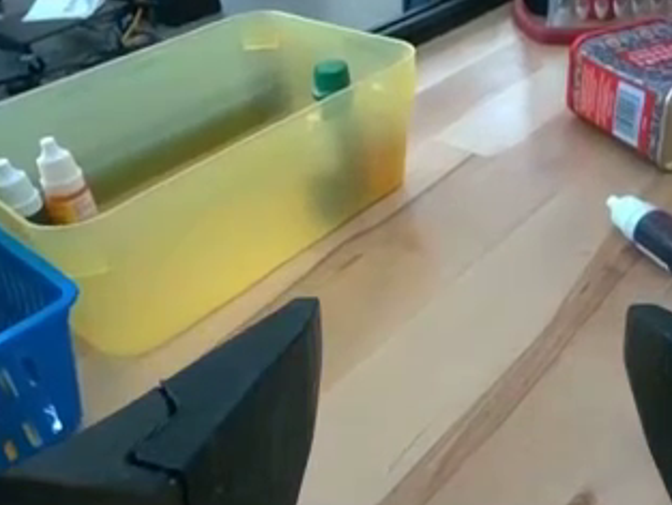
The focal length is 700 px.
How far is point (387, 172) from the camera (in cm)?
34.0
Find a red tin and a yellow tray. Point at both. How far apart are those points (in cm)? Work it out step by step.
Red tin: pixel (666, 91), depth ~ 32.2 cm
Yellow tray: pixel (235, 170), depth ~ 26.1 cm
Difference in the image plane ~ 18.9 cm
Depth difference = 32.2 - 26.1 = 6.1 cm
Distance = sqrt(difference in the image plane**2 + depth difference**2) = sqrt(18.9**2 + 6.1**2) = 19.9 cm
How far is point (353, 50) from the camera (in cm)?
34.9
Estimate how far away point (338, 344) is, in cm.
26.1
